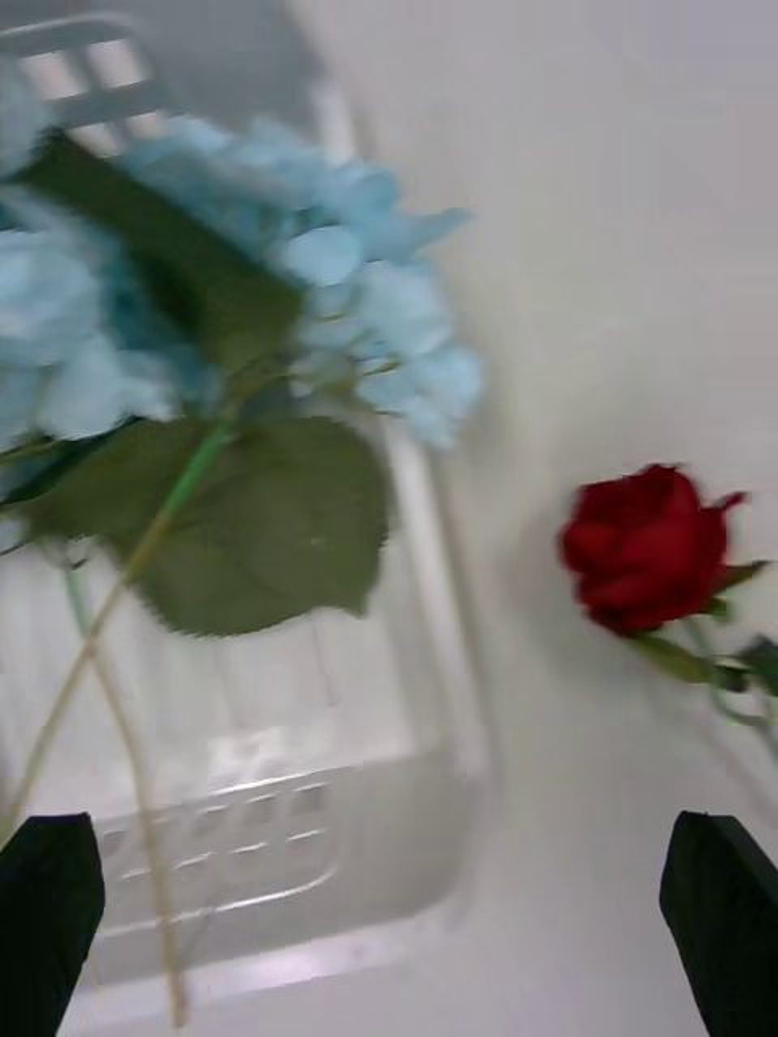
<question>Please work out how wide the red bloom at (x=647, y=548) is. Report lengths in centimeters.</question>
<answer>6.9 centimeters.</answer>
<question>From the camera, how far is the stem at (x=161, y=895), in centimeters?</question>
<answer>27.2 centimeters.</answer>
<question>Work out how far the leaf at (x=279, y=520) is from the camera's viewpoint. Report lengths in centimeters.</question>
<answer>31.1 centimeters.</answer>
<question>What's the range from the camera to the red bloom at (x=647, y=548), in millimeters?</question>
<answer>277 millimeters.</answer>
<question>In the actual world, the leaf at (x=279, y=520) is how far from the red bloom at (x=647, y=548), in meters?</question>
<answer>0.170 meters.</answer>
